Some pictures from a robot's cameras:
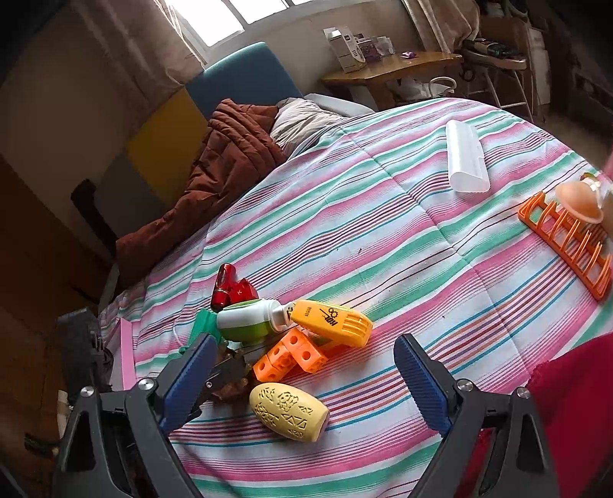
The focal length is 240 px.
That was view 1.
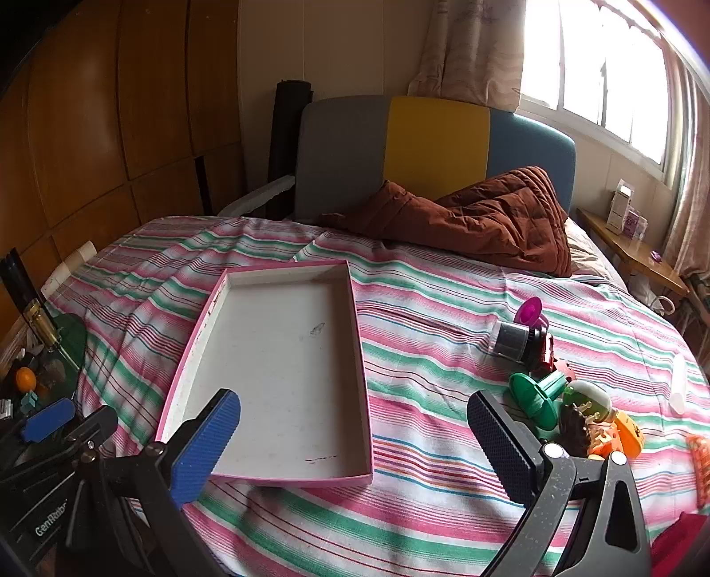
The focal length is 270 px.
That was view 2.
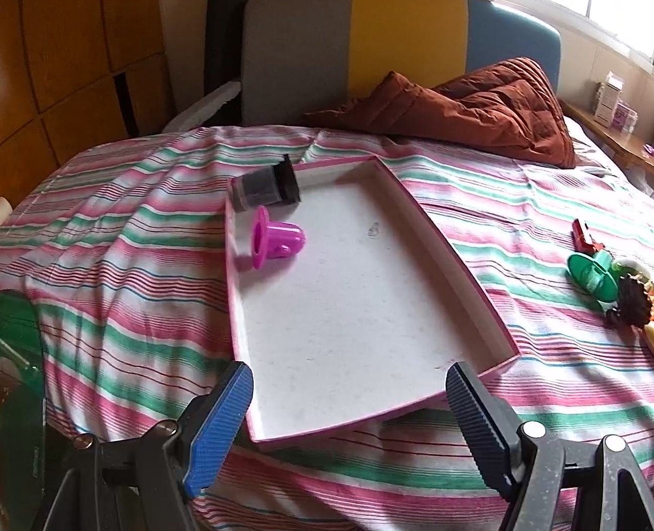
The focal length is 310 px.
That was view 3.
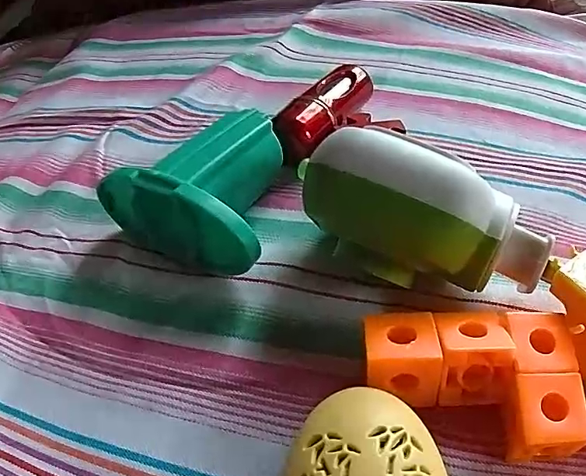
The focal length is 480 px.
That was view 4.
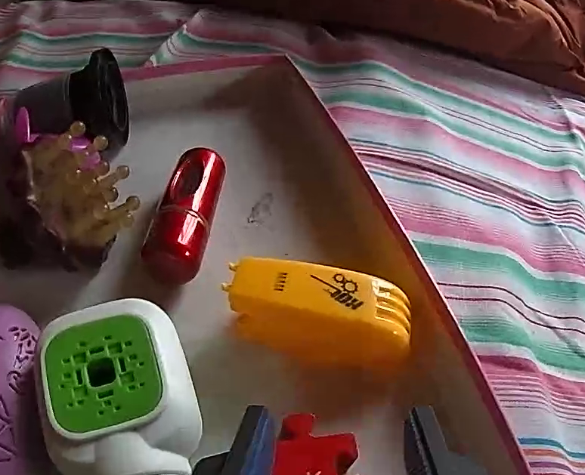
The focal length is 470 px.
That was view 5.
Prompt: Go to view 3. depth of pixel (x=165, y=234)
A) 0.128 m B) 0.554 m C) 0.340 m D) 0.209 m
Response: C

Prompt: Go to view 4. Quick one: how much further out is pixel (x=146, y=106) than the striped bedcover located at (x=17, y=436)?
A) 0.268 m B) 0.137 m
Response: B

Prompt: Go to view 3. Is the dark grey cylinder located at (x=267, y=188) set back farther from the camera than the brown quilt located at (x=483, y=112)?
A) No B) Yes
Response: A

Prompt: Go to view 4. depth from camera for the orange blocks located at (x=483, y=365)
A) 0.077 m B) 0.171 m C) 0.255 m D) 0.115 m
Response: D

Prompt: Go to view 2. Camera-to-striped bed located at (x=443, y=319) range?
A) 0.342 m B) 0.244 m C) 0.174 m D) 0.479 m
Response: A

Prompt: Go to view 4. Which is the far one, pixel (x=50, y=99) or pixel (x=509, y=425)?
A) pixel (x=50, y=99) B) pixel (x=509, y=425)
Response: A

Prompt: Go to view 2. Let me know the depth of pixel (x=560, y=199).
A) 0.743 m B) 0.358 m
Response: A

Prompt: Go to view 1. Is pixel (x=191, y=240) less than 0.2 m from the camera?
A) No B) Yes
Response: A

